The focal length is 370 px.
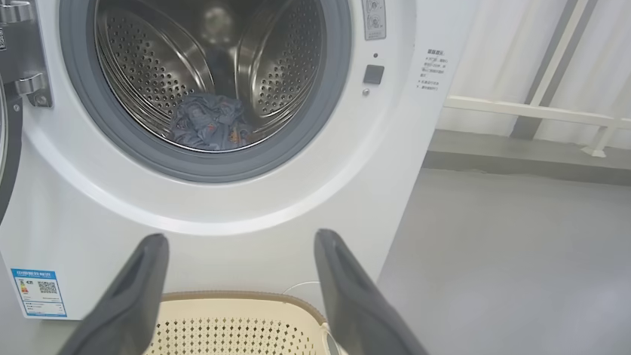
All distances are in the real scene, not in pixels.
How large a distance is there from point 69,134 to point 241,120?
328 millimetres

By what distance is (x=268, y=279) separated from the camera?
559 millimetres

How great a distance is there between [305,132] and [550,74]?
1338 millimetres

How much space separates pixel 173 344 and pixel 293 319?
0.18 m

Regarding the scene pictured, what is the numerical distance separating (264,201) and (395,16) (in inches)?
10.85

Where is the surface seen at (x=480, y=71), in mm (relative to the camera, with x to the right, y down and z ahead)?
(582, -377, 1422)

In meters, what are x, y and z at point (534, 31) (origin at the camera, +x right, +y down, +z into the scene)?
(0.745, -0.504, 1.384)

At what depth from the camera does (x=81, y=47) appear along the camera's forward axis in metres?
0.36

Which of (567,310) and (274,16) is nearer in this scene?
(274,16)

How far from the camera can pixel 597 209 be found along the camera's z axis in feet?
4.24

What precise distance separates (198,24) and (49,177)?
403mm

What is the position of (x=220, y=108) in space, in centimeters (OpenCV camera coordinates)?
(-17.5, -12.7, 66.5)

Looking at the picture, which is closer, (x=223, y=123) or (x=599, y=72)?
(x=223, y=123)

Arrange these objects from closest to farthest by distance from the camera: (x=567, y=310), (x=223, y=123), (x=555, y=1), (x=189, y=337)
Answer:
1. (x=189, y=337)
2. (x=223, y=123)
3. (x=567, y=310)
4. (x=555, y=1)

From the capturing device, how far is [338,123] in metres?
0.47

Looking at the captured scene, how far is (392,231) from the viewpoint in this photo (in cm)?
55.8

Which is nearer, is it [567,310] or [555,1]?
[567,310]

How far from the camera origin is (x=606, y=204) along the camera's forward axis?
133.5 centimetres

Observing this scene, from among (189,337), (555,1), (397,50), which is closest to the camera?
(397,50)

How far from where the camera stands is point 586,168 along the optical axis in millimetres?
1471

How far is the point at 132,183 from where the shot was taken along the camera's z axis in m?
0.45

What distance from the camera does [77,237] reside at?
454 mm

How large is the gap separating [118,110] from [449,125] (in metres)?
1.35
